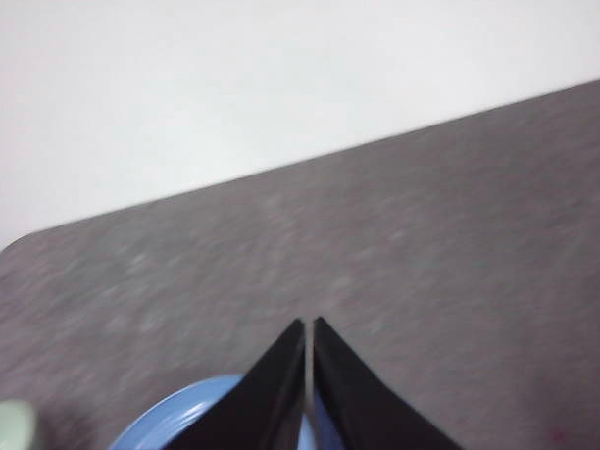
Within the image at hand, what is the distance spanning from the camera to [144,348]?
0.515 meters

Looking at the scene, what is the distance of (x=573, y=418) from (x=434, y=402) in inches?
3.62

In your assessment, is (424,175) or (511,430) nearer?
(511,430)

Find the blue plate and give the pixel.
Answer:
[196, 415]

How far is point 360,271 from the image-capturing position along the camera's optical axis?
49.1 cm

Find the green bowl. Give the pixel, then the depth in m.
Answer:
(7,429), 0.450 m

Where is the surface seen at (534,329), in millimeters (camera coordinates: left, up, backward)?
(-191, -85, -358)

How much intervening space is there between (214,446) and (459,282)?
397 mm

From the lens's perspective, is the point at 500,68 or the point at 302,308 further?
the point at 500,68

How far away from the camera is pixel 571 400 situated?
304 mm

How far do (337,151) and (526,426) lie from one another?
1.762 ft

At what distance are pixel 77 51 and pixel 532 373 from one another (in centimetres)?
75.7

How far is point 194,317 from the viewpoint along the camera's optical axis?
0.528 m

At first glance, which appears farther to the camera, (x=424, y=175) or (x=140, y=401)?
(x=424, y=175)

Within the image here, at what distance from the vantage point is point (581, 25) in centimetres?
59.8

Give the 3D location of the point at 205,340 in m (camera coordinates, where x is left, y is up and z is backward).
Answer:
(0.104, -0.127, -0.487)

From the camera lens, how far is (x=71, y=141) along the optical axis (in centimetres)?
81.3

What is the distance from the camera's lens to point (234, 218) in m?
0.697

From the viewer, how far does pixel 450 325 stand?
1.278 feet
